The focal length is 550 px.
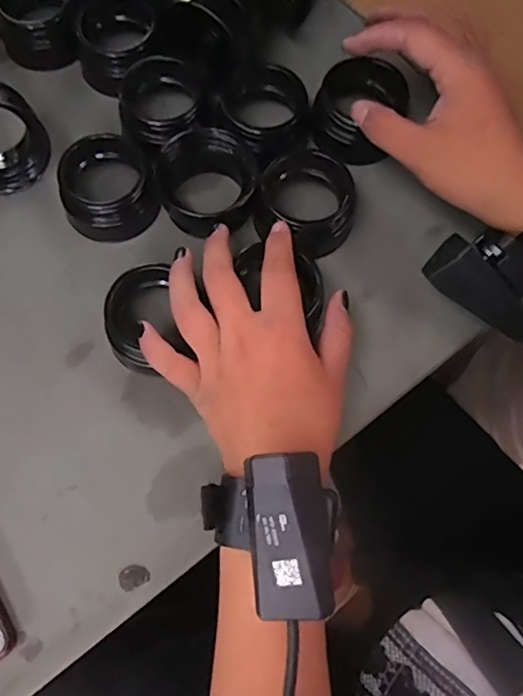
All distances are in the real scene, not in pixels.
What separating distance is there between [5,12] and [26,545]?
359mm

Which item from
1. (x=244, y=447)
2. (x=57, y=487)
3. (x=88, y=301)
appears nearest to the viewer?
(x=244, y=447)

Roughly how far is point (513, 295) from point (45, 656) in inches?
12.82

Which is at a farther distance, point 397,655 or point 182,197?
point 182,197

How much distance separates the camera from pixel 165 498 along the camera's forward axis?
0.995 feet

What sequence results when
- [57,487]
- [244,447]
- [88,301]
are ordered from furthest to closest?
[88,301]
[57,487]
[244,447]

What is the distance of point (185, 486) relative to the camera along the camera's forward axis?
304 millimetres

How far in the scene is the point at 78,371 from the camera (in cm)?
33.2

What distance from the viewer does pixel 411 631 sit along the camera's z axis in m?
0.315

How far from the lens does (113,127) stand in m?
0.396

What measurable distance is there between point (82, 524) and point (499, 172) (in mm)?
304

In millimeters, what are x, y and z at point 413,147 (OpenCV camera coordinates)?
(86, -114, 325)

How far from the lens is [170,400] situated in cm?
32.3

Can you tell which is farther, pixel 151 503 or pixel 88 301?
pixel 88 301

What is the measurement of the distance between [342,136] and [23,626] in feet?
1.176

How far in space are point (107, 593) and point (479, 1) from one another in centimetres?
48.2

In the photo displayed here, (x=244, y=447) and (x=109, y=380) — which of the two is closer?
(x=244, y=447)

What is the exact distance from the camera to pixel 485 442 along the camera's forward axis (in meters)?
0.515

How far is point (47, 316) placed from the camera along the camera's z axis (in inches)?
13.57

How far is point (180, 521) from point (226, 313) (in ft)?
0.390

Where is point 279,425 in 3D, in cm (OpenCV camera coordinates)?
(0.9, 3.9, 27.5)

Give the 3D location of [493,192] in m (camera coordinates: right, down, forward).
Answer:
(0.129, -0.086, 0.320)

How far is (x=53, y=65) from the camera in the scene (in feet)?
1.341
